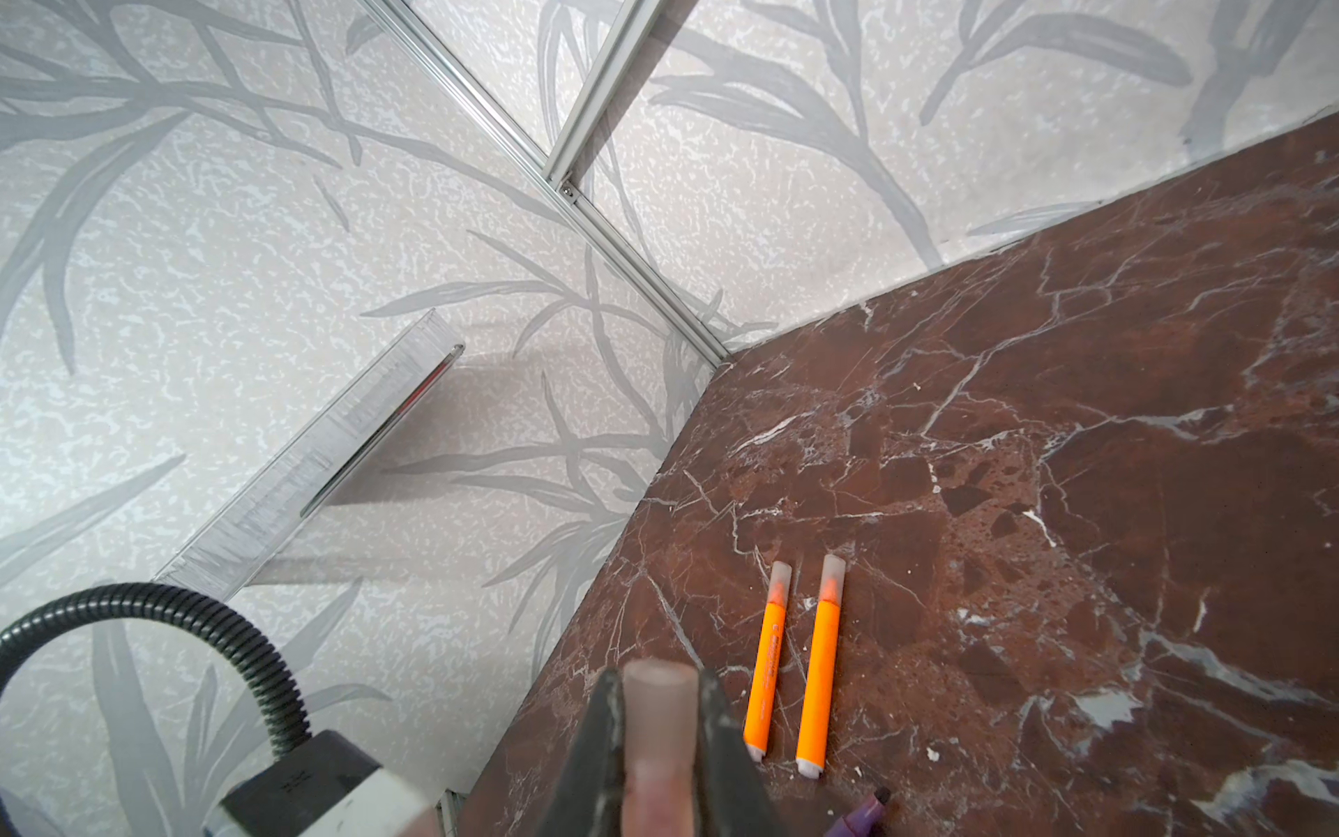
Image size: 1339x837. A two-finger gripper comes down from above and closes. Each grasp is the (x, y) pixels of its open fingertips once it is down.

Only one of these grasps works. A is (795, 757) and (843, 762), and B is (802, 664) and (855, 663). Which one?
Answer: B

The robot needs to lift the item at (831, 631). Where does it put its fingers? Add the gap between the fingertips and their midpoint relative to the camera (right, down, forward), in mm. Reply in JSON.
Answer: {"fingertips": [[807, 658], [850, 658]], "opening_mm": 33, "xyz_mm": [118, 147, 314]}

